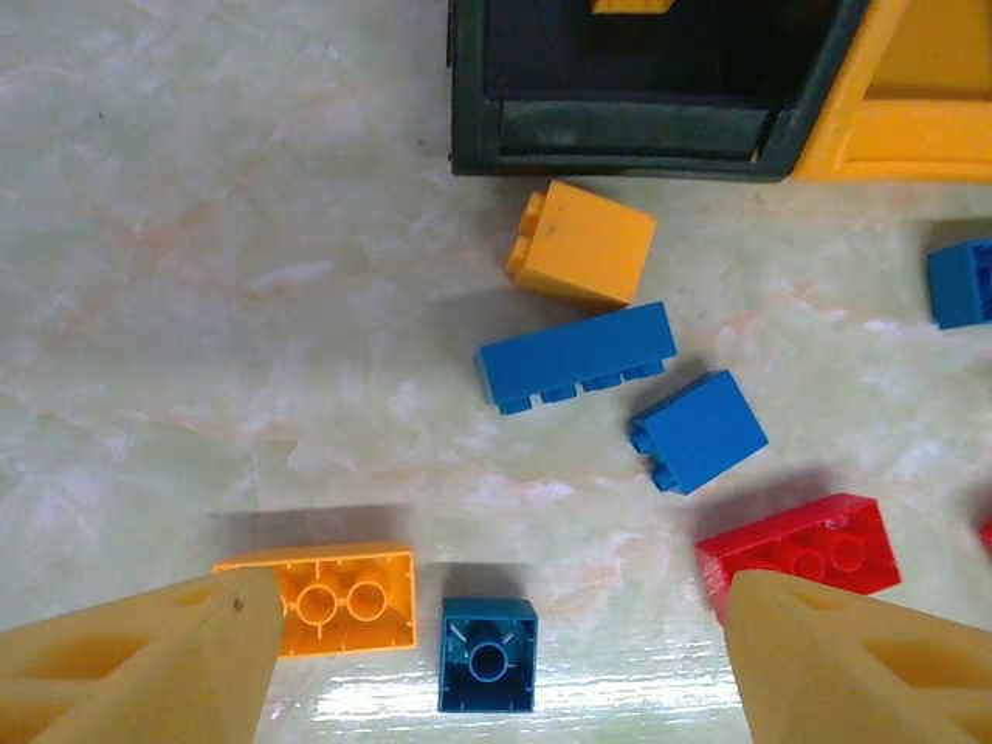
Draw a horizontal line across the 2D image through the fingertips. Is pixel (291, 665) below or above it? Below.
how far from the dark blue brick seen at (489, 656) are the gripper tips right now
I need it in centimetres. 13.1 centimetres.
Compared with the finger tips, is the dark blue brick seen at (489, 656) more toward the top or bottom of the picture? Bottom.
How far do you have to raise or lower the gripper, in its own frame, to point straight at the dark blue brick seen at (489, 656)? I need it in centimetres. 11.4 centimetres down.
